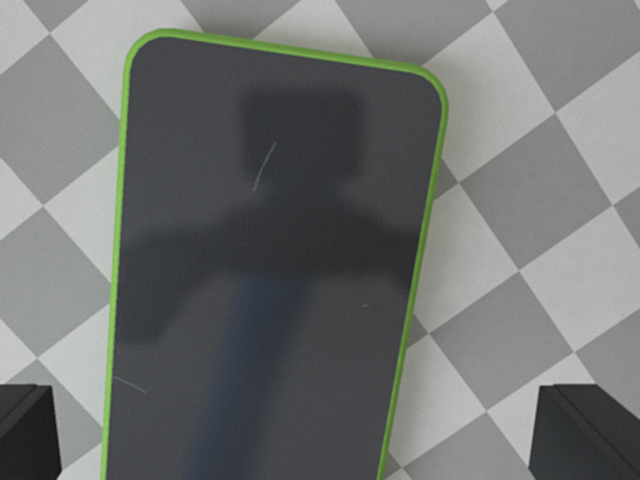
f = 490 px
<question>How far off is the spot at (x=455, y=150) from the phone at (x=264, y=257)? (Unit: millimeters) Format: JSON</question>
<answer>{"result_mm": 51}</answer>
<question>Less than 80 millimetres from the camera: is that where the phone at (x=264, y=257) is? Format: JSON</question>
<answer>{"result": false}</answer>
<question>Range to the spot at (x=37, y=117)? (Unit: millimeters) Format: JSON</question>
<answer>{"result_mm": 111}</answer>
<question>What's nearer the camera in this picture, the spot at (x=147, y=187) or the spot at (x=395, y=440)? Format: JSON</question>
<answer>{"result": "spot at (x=147, y=187)"}</answer>
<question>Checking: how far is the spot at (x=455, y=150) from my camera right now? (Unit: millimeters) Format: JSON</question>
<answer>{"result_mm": 115}</answer>
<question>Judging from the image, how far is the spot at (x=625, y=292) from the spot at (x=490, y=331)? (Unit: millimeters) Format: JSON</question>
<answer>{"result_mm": 35}</answer>
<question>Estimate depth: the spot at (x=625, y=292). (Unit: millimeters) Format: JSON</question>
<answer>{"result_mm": 124}</answer>
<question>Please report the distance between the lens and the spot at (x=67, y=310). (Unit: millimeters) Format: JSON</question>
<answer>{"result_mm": 120}</answer>
